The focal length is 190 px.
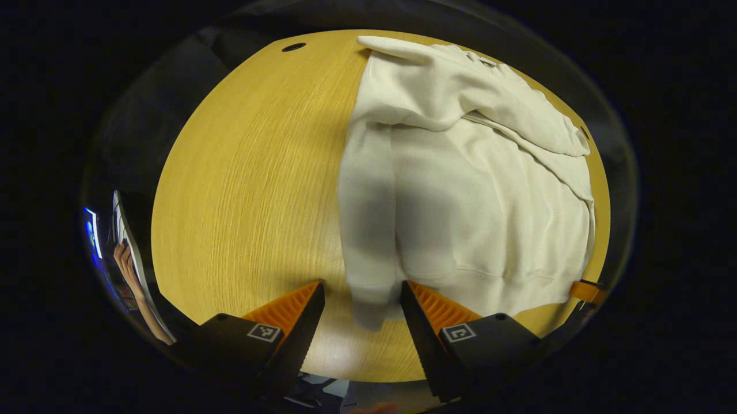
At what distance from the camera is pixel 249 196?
174 millimetres

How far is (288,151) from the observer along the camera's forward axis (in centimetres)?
17.6

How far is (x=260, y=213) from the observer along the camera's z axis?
0.562 feet

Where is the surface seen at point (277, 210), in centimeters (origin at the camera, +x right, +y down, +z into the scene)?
(-9.1, -0.1, 17.1)

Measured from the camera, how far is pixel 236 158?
18.1cm

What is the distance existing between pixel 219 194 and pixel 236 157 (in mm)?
57

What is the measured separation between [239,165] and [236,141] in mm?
48

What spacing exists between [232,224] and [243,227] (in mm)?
19

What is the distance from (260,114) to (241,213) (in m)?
0.154

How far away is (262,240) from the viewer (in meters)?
0.168

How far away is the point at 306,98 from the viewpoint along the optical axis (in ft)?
0.600

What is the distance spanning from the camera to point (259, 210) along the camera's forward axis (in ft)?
0.564

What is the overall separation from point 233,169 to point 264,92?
149 mm

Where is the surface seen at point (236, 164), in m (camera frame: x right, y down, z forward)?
(-0.163, -0.066, 0.180)

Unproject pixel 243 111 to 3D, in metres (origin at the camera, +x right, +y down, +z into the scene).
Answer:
(-0.188, -0.173, 0.191)

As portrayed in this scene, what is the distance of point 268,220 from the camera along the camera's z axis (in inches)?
6.71

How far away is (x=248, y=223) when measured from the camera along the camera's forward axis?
0.171 meters
